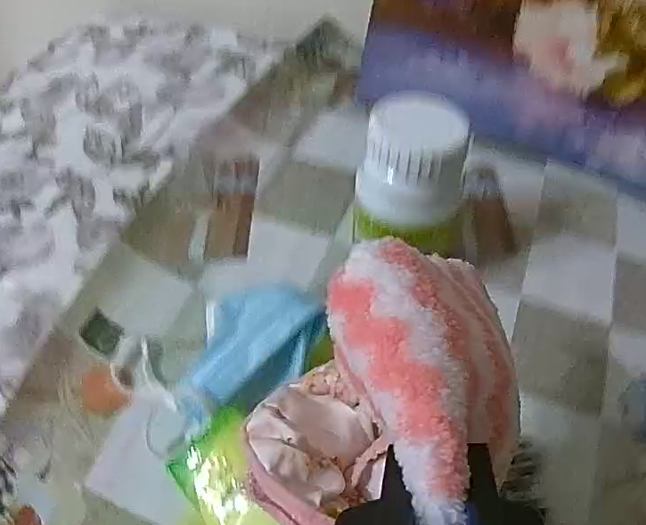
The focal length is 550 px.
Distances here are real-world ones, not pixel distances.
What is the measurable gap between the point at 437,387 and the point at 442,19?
0.364m

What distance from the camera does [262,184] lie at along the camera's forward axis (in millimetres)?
384

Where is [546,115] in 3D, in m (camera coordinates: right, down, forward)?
(0.171, -0.120, 0.396)

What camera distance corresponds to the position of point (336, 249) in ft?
1.144

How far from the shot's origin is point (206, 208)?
0.361m

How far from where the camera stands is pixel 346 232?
358 mm

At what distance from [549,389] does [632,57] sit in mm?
258

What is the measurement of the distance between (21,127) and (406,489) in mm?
495

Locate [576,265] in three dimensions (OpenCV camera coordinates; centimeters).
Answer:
(17.0, 0.0, 34.2)

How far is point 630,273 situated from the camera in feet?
1.107

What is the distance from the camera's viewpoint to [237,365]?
24.4 centimetres

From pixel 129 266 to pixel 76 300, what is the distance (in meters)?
0.041

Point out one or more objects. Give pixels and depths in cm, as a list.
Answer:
- pink-and-white fluffy cloth [429,358]: 10.6 cm
- tabletop [620,260]: 34.4 cm

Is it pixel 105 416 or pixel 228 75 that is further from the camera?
pixel 228 75

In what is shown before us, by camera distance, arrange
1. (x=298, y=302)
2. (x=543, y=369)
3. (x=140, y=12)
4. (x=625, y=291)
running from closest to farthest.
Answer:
(x=298, y=302), (x=543, y=369), (x=625, y=291), (x=140, y=12)

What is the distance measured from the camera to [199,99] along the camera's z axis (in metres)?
0.460

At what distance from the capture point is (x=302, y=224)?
0.362 metres

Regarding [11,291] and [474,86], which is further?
[474,86]
